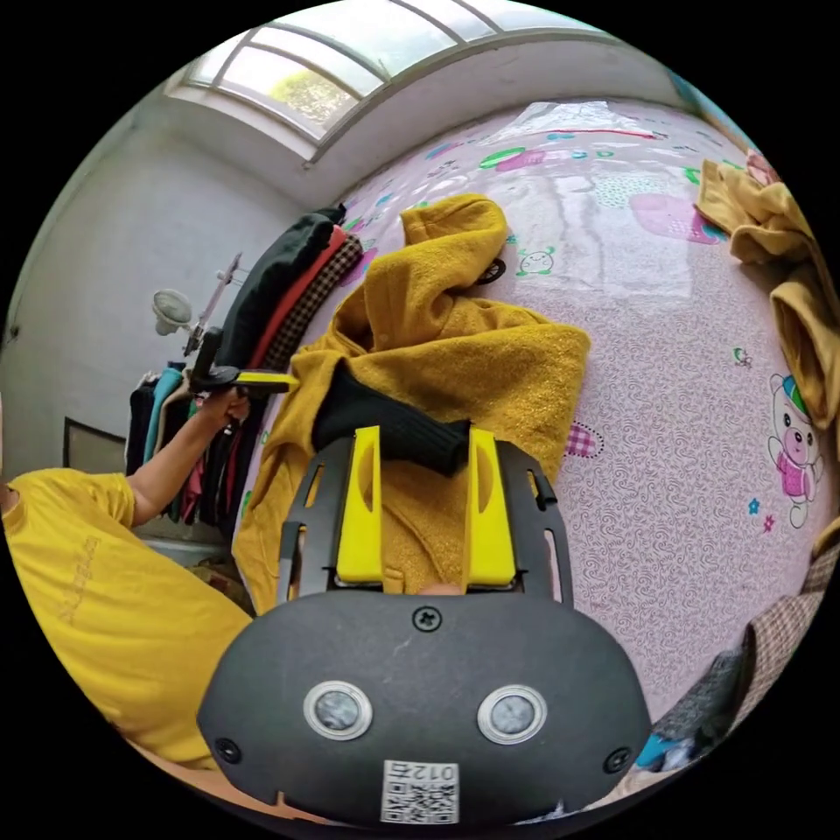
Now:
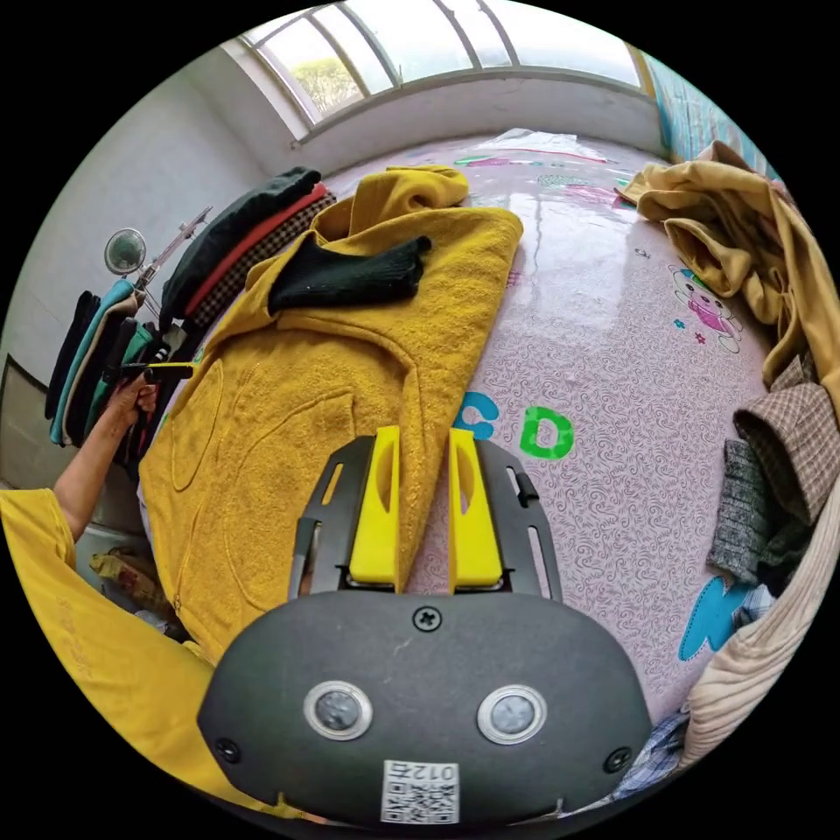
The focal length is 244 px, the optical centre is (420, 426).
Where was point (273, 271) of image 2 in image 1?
[308, 395]
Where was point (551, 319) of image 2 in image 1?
[603, 518]
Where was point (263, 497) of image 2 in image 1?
hidden
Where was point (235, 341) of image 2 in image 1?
[294, 449]
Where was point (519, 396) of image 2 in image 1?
hidden
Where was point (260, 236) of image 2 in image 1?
[292, 303]
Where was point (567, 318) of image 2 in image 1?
[622, 517]
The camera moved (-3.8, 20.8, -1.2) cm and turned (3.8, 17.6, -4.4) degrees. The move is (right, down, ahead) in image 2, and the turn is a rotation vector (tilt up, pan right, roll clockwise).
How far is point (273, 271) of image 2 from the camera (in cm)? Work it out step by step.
Same point in image 1: (308, 395)
Lens distortion: too large to triangulate
Depth ≈ 31.0 cm
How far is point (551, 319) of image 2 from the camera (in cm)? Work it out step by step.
Same point in image 1: (603, 518)
Lens distortion: too large to triangulate
Depth ≈ 21.2 cm
